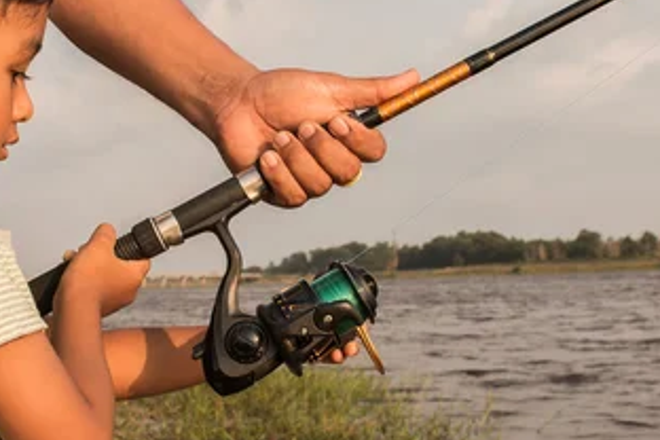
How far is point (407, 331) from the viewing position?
28474 millimetres

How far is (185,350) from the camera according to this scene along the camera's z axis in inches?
93.1

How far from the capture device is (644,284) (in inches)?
1928

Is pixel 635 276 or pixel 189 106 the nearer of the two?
pixel 189 106

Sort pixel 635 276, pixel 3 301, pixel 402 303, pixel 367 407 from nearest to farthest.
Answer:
pixel 3 301
pixel 367 407
pixel 402 303
pixel 635 276

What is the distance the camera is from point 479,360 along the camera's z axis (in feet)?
65.9

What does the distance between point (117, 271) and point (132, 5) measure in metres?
0.58

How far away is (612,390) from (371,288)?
14.2m

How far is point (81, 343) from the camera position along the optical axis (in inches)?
75.2

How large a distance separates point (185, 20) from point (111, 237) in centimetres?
51

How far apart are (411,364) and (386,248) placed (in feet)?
52.7

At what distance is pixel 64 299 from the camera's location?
202cm

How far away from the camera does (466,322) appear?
3113cm

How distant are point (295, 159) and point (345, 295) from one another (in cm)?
28

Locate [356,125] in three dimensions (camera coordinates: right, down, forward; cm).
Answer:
(5, -18, 242)

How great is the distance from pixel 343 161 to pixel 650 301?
35.1 meters

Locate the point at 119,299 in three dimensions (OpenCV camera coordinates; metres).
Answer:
(-0.36, 0.14, 2.16)

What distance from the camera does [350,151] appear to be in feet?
7.99

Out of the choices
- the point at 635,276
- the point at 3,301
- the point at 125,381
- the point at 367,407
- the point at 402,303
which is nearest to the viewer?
the point at 3,301

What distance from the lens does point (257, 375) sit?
2322 millimetres

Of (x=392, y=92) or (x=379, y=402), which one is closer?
(x=392, y=92)

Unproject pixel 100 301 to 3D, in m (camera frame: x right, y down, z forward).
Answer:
(-0.38, 0.13, 2.08)

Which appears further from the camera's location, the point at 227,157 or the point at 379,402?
the point at 379,402
